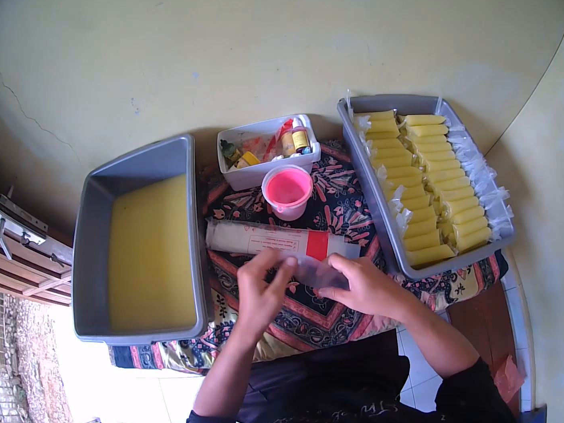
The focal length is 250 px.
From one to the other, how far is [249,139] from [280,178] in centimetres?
14.9

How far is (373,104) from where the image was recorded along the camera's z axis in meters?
0.484

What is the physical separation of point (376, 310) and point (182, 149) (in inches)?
18.09

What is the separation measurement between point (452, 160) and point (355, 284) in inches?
15.98

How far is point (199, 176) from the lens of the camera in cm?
53.1

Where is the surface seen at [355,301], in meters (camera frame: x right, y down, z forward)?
(0.100, 0.122, 0.310)

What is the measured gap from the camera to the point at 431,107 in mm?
501

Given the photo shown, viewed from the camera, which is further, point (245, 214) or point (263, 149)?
point (263, 149)

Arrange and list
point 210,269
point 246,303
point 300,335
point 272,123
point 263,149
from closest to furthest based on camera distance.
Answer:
1. point 246,303
2. point 300,335
3. point 210,269
4. point 272,123
5. point 263,149

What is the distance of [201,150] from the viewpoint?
552 millimetres

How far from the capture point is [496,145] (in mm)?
717

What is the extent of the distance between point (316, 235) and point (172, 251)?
299 mm

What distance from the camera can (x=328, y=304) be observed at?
0.423 m

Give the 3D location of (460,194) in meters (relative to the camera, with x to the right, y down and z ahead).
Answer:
(0.379, -0.045, 0.425)

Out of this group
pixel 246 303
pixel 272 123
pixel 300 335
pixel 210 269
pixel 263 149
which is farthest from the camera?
pixel 263 149

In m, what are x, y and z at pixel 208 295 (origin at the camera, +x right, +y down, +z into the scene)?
(-0.140, 0.157, 0.435)

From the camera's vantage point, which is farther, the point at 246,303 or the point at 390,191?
the point at 390,191

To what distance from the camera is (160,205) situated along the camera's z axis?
1.673 feet

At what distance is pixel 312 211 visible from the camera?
1.662 feet

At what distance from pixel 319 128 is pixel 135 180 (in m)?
0.444

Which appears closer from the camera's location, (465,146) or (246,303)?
(246,303)

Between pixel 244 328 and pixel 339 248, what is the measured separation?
24.1 cm

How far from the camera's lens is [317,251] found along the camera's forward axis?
0.451m
